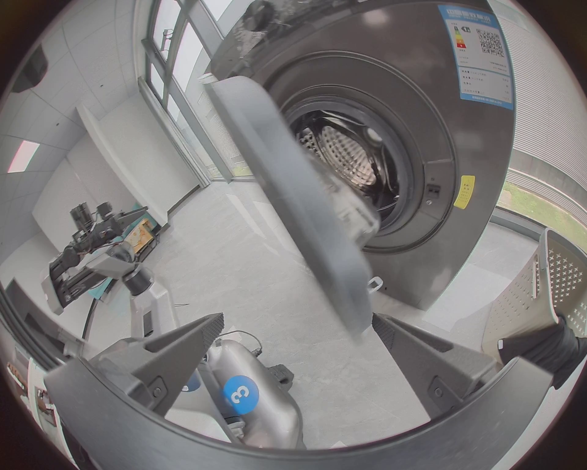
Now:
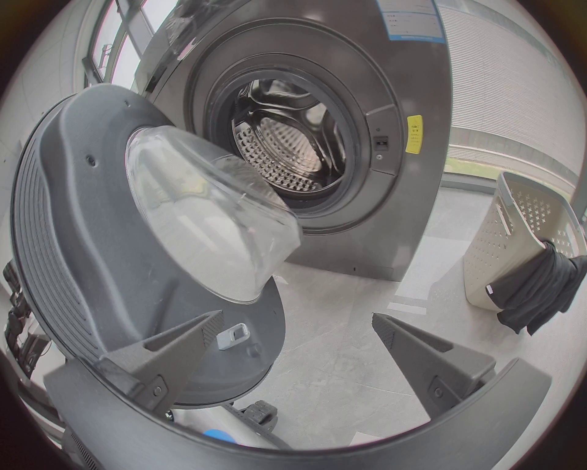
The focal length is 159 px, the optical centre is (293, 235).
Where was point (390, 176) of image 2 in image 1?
[436, 220]
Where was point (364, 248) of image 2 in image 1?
[399, 273]
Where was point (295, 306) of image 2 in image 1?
[322, 307]
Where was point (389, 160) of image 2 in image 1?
[437, 207]
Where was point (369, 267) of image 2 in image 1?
[399, 290]
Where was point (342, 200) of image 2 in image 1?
[388, 229]
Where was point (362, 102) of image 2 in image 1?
[423, 151]
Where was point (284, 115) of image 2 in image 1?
[346, 128]
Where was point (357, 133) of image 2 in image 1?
[413, 177]
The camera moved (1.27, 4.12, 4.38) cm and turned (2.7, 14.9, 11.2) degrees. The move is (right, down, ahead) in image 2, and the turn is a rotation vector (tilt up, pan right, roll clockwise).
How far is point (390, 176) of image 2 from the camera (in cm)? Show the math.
In image 1: (436, 220)
Lens distortion: too large to triangulate
Estimated depth ≈ 22.2 cm
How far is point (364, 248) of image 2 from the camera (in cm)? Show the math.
In image 1: (399, 273)
Lens distortion: too large to triangulate
Estimated depth ≈ 39.4 cm
